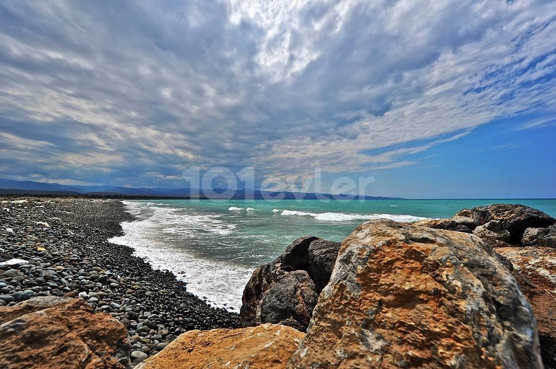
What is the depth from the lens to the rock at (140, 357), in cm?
456.2
